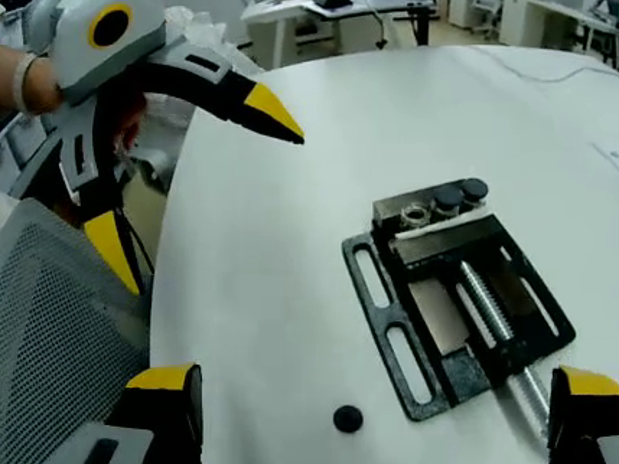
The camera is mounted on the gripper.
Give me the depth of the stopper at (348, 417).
That's 16.2 cm.
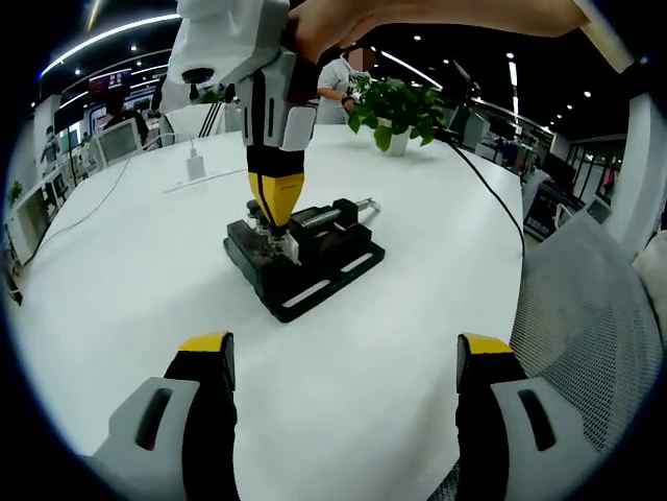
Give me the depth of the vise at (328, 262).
That's 22.9 cm.
